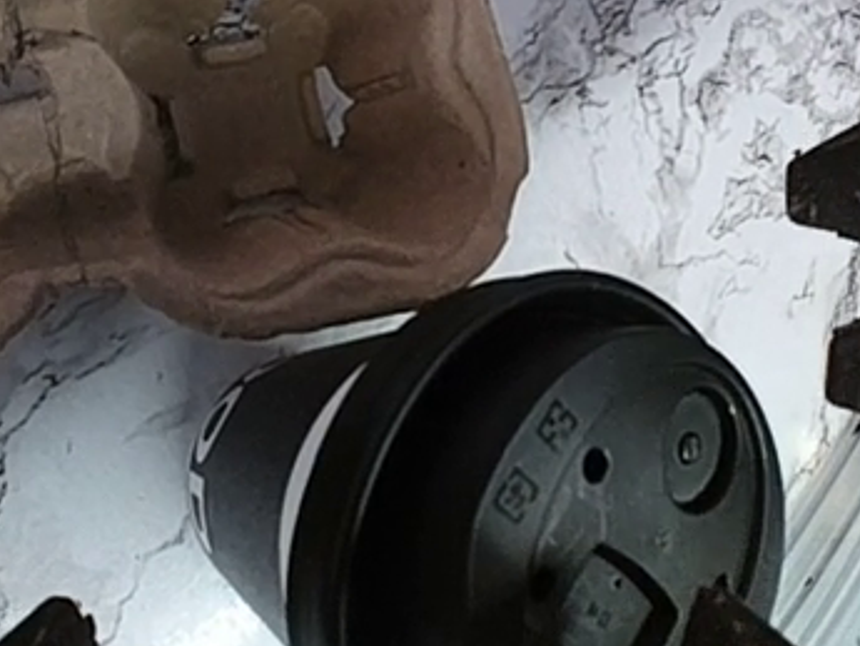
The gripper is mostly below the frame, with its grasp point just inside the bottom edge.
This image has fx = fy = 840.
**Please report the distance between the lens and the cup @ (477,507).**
The cup @ (477,507) sits about 94 mm away.

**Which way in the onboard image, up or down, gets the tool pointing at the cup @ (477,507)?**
Up in the wrist-cam view.

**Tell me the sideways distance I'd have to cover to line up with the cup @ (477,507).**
From here, 11 mm right.

